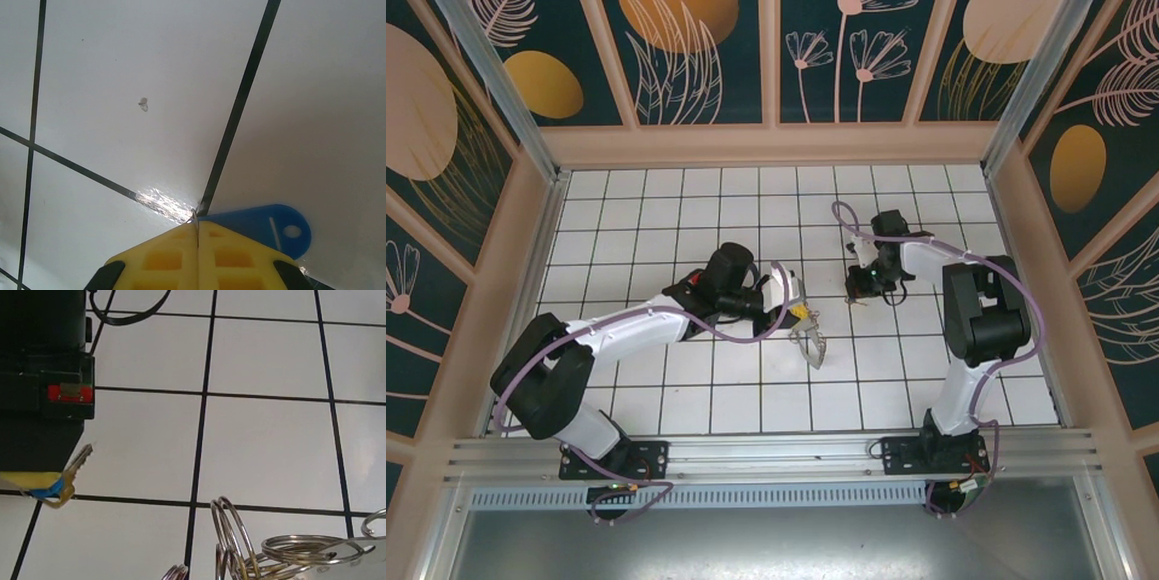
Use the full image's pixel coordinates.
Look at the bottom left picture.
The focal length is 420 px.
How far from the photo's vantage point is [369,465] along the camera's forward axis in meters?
0.29

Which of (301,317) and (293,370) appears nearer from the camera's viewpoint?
(293,370)

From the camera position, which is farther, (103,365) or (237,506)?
(103,365)

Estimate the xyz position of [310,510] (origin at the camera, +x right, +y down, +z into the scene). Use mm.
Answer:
(76, 49, 269)

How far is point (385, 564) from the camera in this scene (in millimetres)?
103

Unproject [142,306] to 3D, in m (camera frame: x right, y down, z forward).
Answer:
(-0.047, -0.122, 0.411)

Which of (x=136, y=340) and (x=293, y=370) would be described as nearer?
(x=293, y=370)

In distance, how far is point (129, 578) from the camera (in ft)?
0.80

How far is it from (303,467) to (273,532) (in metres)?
0.06

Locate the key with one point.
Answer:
(73,467)

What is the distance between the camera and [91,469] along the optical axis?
29.4 cm

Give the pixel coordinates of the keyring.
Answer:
[231, 534]

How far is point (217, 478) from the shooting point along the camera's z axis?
287mm

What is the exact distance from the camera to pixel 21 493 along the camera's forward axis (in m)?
0.28

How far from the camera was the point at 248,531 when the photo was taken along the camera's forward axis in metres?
0.26

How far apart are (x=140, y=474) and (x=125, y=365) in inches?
4.40

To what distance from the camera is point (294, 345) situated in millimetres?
373

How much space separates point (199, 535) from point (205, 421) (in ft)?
0.31

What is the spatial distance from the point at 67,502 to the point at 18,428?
70 mm
